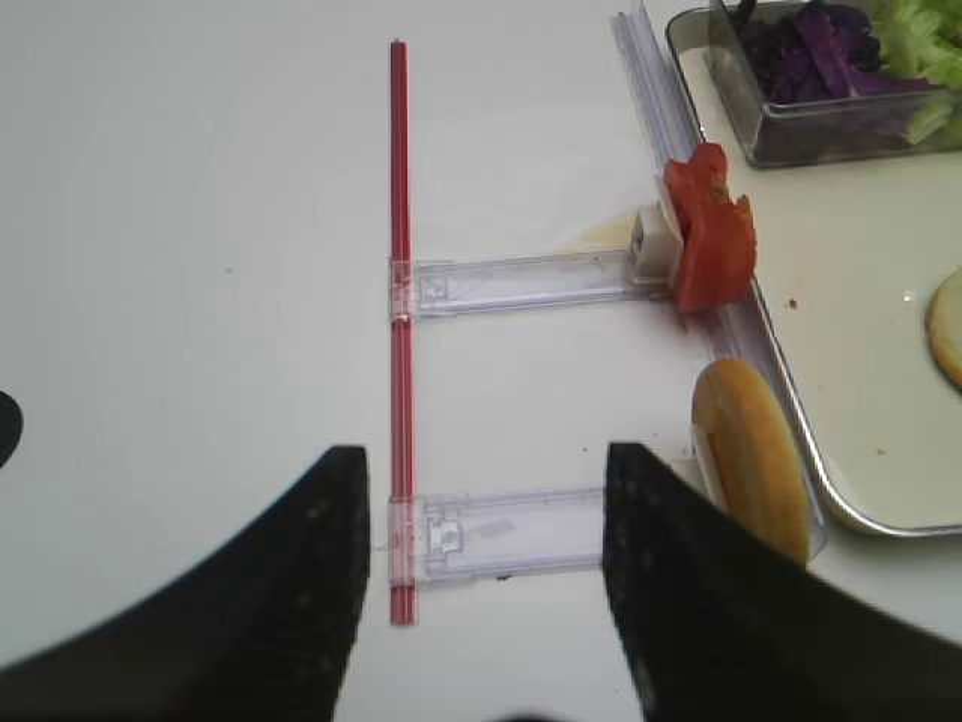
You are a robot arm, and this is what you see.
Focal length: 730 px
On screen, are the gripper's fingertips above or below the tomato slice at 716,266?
Below

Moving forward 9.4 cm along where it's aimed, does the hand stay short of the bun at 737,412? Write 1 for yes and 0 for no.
1

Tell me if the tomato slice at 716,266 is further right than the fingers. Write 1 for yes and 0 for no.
1

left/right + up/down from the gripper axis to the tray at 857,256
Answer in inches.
Right by 8.2 in / down by 1.7 in

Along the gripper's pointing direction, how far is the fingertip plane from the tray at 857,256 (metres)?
About 0.290 m

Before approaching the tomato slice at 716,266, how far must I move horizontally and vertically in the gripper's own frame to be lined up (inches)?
Right by 4.4 in / down by 1.3 in

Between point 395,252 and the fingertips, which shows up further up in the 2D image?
Point 395,252

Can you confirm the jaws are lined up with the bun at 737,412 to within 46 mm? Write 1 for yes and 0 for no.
0

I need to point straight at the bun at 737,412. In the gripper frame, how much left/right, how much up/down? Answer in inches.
Right by 3.6 in / down by 2.2 in

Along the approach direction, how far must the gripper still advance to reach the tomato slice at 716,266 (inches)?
About 9.2 in

